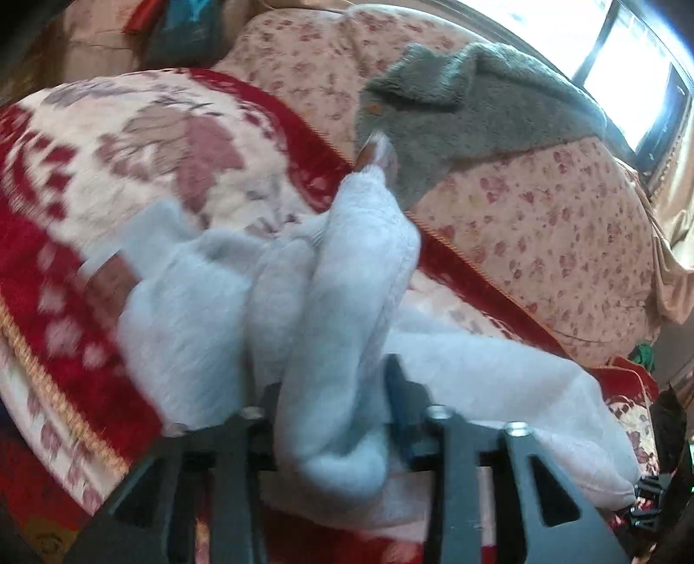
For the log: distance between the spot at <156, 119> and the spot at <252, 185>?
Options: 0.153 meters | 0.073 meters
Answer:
0.153 meters
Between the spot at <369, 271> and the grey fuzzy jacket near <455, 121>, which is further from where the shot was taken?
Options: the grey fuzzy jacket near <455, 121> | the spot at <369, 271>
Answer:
the grey fuzzy jacket near <455, 121>
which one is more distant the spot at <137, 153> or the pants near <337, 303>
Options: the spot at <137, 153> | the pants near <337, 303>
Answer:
the spot at <137, 153>
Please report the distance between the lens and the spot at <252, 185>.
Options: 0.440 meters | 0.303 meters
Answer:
0.303 meters
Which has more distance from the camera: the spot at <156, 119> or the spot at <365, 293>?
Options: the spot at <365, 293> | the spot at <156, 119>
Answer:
the spot at <156, 119>
